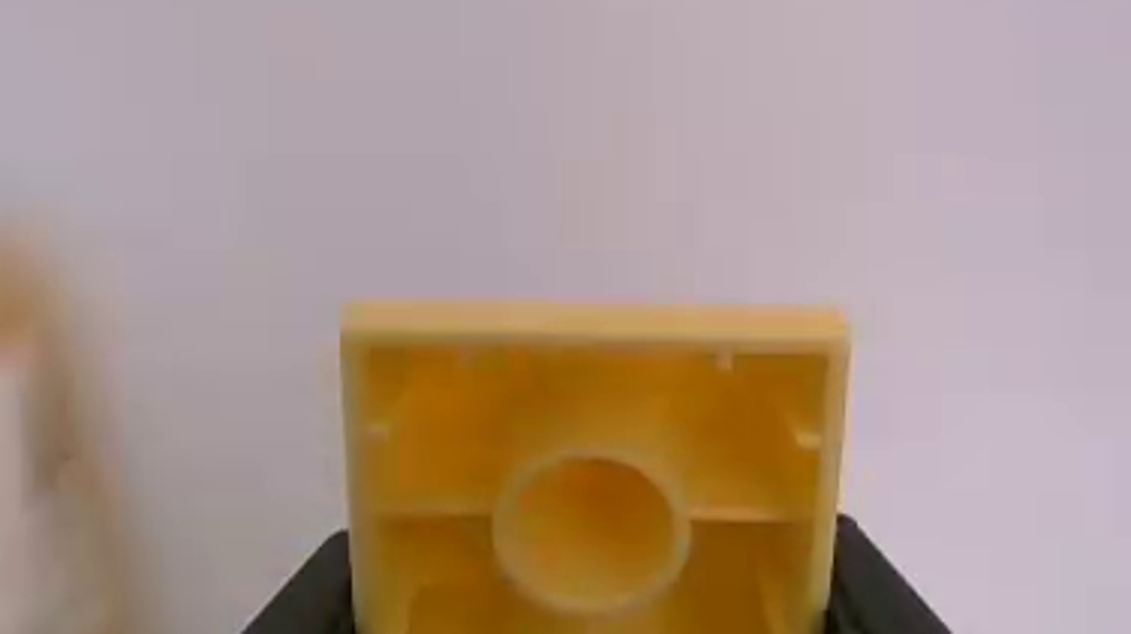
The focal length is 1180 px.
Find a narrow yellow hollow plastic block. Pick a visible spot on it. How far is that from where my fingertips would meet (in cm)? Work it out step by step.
Where the fingertips would meet: at (588, 590), depth ≈ 9.5 cm
Narrow yellow hollow plastic block: at (594, 491), depth ≈ 8.1 cm
Ahead = object depth - fingertip depth = 8.1 - 9.5 = -1.4 cm
Right of the fingertips ≈ 0.0 cm
Down from the fingertips ≈ -1.2 cm
Total distance = sqrt(ahead^2 + right^2 + down^2) = sqrt((-1.4)^2 + 0.0^2 + (-1.2)^2) = 1.8 cm
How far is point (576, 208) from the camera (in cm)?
28.0
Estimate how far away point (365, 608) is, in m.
0.080
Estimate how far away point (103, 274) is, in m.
0.275
